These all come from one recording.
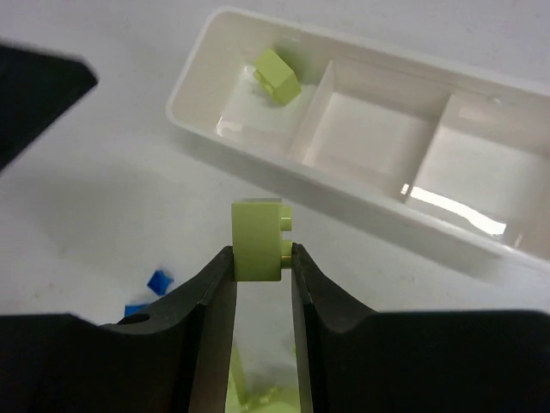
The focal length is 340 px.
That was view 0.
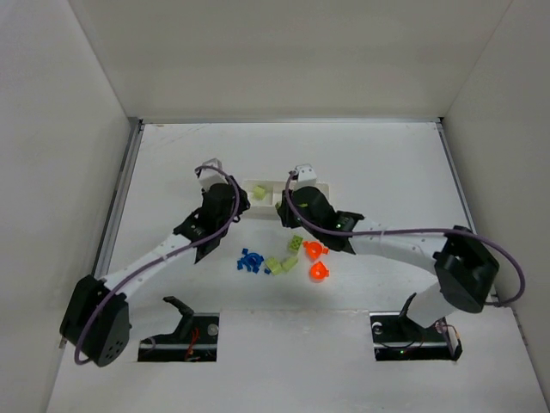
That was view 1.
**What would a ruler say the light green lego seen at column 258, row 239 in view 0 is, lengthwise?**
3.2 cm

